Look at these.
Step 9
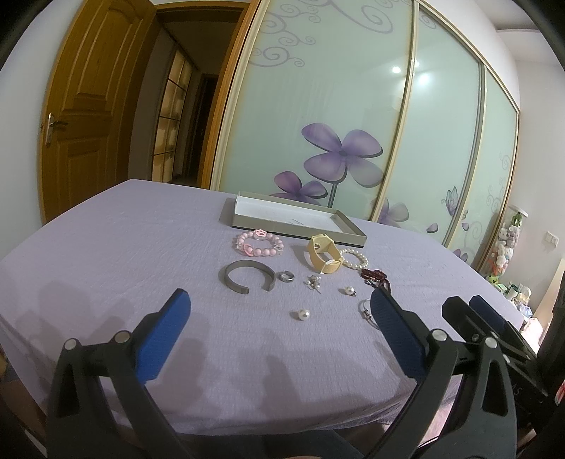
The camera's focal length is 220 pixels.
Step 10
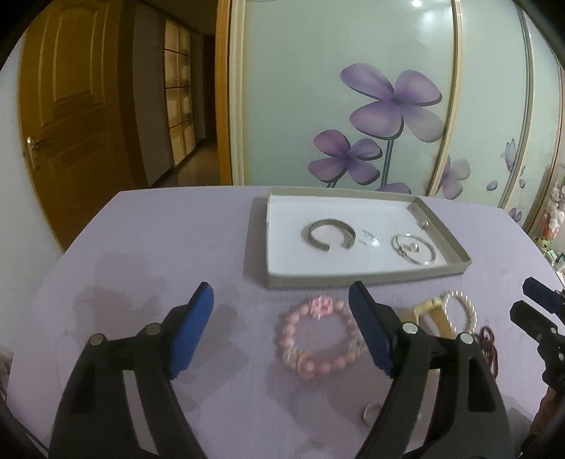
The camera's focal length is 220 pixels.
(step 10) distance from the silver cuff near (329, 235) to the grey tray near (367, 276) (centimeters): 10
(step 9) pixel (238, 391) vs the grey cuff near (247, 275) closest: pixel (238, 391)
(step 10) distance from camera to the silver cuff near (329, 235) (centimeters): 30
